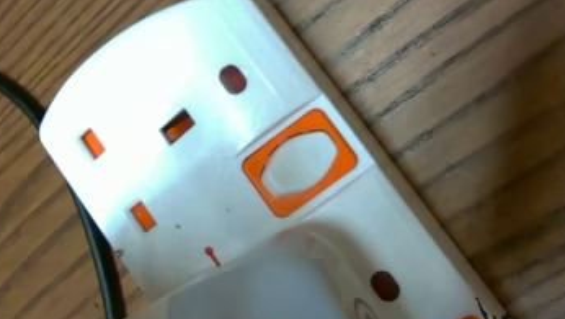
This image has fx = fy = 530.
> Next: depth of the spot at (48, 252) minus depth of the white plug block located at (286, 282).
7.9 cm
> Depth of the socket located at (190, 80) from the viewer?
11.7 cm
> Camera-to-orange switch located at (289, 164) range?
11.5 cm
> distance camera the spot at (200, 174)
11.9 cm
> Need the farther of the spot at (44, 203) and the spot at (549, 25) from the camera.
the spot at (44, 203)
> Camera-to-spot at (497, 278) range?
13.1 cm
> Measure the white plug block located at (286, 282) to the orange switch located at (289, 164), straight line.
3.2 cm
